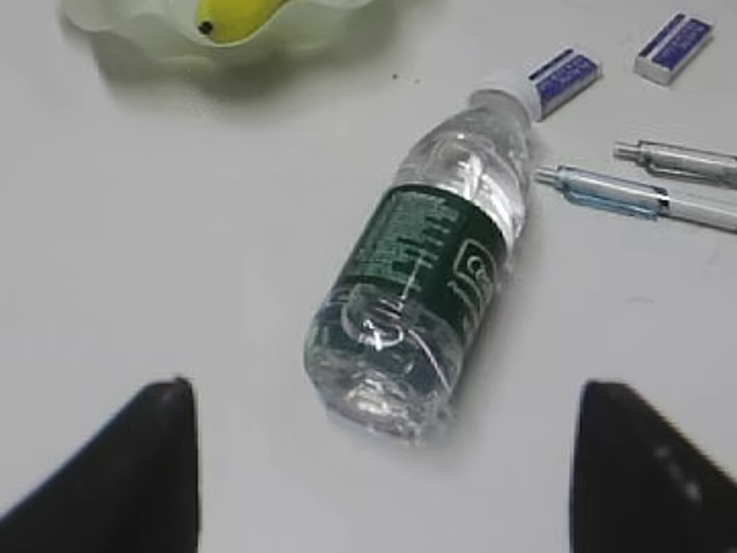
How far from the camera would you say the spot at pixel (407, 37) is (cm)?
=> 54.3 cm
Determine whether the spot at pixel (19, 166) or the spot at pixel (160, 429) is closer to the camera.
=> the spot at pixel (160, 429)
The spot at pixel (399, 37) — depth (cm)?
=> 54.4 cm
Compute the depth of the spot at pixel (66, 498) in camera coordinates. (in cm)
=> 9.1 cm
Looking at this photo, is the spot at pixel (9, 119) farther from the camera than the spot at pixel (519, 249)? Reply YES or NO.
=> YES
How far is the spot at pixel (66, 498) located from the spot at pixel (407, 37) (cm)?
=> 47.9 cm
Can you measure the spot at pixel (519, 249) to the spot at pixel (19, 166) (cm)?
=> 25.1 cm
